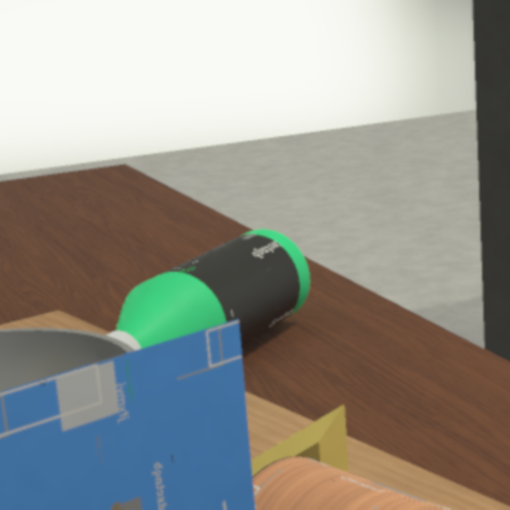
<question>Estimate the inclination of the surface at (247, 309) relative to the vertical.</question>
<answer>Around 5°</answer>
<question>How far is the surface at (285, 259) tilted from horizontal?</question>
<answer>Around 56°</answer>
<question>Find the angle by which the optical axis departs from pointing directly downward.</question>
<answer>Around 76°</answer>
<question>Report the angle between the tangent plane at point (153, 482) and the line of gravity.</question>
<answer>Around 0°</answer>
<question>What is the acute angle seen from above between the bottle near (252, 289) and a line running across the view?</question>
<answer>Around 60°</answer>
